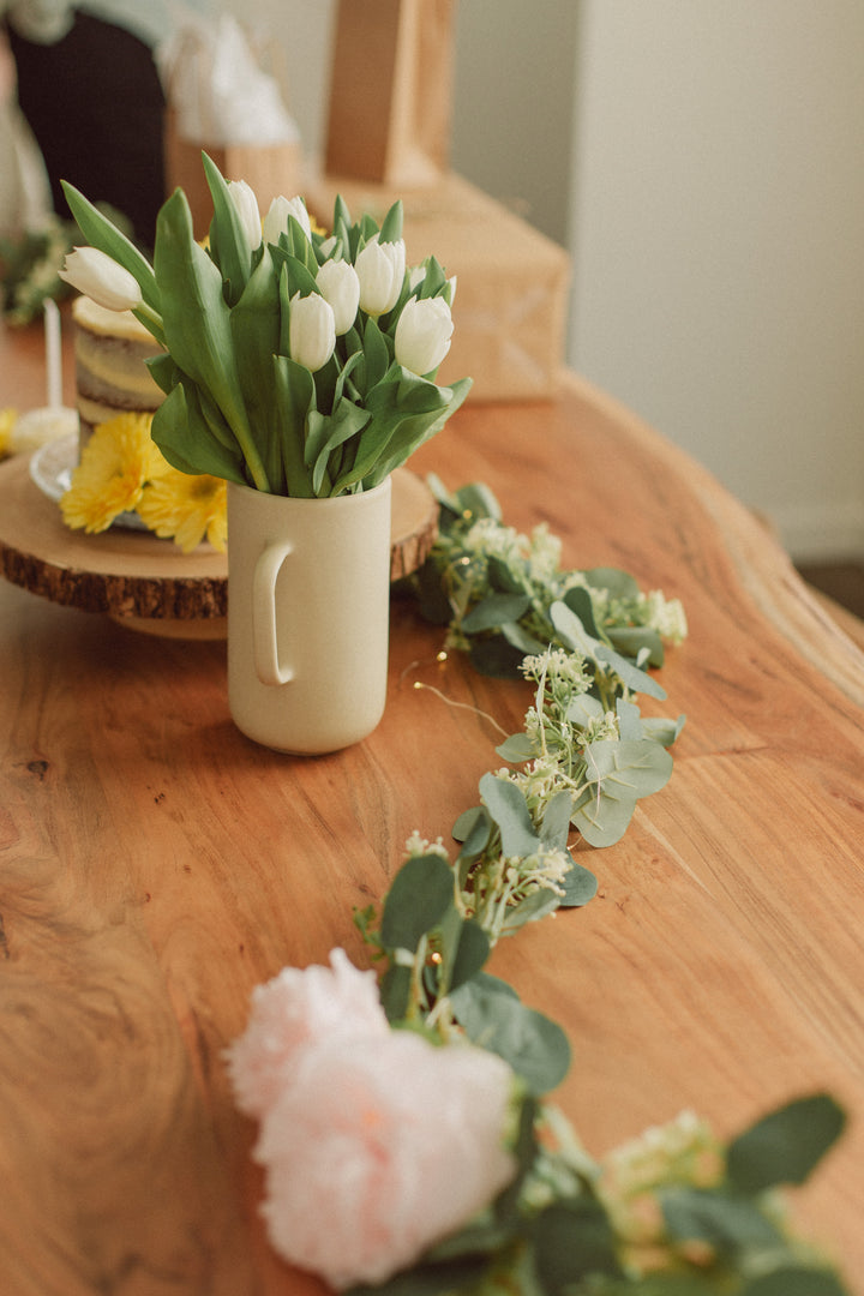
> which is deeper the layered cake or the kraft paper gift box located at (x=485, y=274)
kraft paper gift box
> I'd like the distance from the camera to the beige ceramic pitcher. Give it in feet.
4.1
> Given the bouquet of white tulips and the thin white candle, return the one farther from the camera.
thin white candle
